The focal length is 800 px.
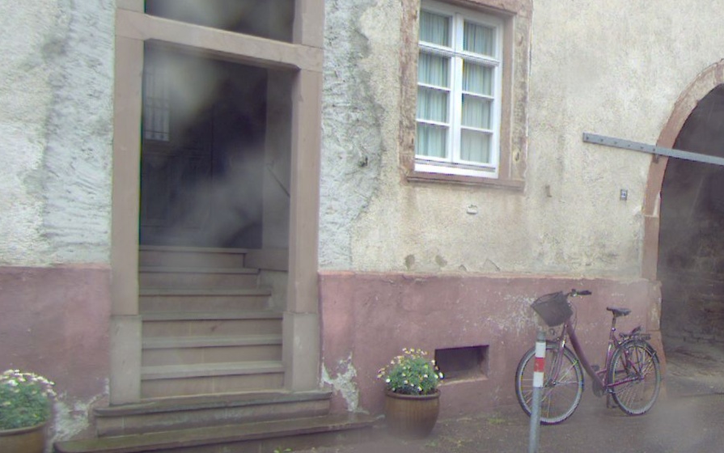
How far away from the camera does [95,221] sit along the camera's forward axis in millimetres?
5641

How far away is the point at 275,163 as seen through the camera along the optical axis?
25.5 ft

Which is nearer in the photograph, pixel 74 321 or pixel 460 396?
pixel 74 321

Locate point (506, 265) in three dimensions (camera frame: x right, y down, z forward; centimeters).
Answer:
(133, 34, 722)

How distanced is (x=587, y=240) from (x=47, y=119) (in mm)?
4808

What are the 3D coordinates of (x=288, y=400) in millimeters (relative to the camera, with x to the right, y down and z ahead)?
(-545, 1270, 6160)

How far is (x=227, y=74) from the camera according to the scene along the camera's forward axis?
7.94 meters

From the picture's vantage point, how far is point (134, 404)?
18.4 feet

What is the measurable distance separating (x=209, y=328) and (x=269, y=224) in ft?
4.31

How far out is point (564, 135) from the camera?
24.8 ft

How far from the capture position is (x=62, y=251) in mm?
5552

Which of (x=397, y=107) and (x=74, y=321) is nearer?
(x=74, y=321)

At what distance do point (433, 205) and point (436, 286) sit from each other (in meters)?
0.67

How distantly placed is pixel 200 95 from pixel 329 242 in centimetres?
226

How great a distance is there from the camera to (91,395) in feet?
18.2

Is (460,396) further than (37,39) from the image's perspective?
Yes

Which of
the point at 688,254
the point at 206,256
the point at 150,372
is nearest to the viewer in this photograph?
the point at 150,372

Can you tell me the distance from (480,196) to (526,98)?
1033mm

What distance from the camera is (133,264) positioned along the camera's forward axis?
706cm

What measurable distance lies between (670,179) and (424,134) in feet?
23.2

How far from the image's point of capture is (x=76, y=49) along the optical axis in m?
5.61

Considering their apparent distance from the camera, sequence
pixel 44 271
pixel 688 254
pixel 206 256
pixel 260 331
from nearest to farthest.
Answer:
pixel 44 271
pixel 260 331
pixel 206 256
pixel 688 254

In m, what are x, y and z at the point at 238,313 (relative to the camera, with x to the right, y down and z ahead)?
(-1.00, 0.70, 6.87)
